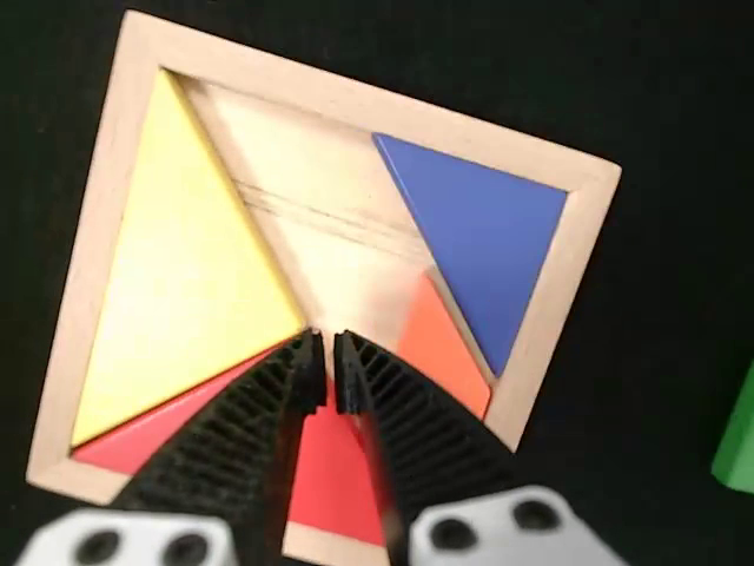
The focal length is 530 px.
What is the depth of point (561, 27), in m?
0.129
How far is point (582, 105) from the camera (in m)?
0.131
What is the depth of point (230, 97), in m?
0.130
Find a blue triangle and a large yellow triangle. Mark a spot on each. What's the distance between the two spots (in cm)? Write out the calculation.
Blue triangle: at (485, 221), depth ≈ 12.8 cm
Large yellow triangle: at (197, 297), depth ≈ 13.2 cm
Difference across the image ≈ 7.3 cm
Depth difference = 13.2 - 12.8 = 0.4 cm
Total distance = √(difference across the image² + depth difference²) = √(7.3² + 0.4²) = 7.3 cm
